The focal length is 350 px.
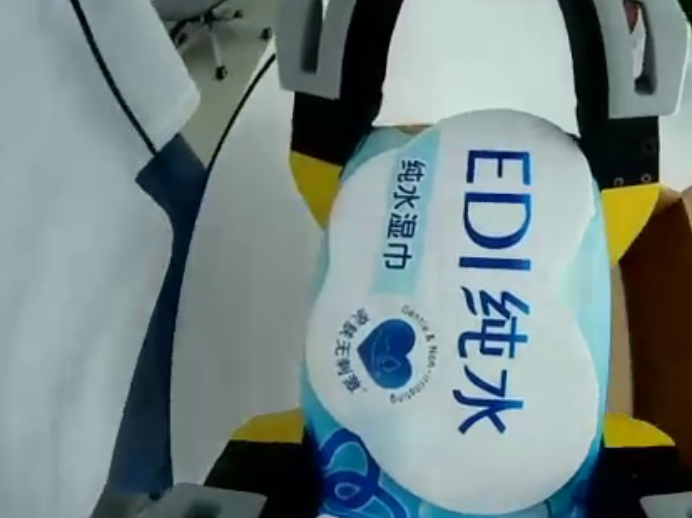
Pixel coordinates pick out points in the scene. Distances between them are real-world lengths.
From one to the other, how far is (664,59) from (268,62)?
419 millimetres

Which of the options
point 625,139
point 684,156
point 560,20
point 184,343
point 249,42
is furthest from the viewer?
point 249,42

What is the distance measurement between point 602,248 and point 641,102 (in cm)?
4.1

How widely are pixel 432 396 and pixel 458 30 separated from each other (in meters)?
0.49

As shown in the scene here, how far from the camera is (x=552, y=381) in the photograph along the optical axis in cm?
6.4

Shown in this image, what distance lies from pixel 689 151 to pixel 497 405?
1.868 feet

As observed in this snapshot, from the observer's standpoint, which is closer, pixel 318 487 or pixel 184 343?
pixel 318 487

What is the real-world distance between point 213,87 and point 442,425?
1.77 m

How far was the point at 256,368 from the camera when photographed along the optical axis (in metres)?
0.26

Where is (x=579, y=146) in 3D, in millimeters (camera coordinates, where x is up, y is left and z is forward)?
(33, -63, 79)

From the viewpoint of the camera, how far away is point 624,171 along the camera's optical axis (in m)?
0.07

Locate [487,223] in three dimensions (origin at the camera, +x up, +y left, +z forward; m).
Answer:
(0.009, -0.034, 0.081)

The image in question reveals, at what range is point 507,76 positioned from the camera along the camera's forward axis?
1.187 feet

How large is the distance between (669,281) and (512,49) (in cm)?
36.7

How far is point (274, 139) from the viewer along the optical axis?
33.3 centimetres

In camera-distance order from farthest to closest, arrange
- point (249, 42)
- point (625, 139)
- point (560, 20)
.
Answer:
point (249, 42)
point (560, 20)
point (625, 139)

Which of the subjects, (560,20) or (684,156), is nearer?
(684,156)

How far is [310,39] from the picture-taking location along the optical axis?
8.9 cm

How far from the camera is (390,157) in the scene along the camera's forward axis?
9.8 cm

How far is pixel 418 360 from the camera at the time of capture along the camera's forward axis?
77mm

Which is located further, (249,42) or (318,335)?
(249,42)

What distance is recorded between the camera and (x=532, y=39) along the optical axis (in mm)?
396

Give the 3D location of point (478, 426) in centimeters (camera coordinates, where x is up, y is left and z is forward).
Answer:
(-3.7, -2.7, 6.7)
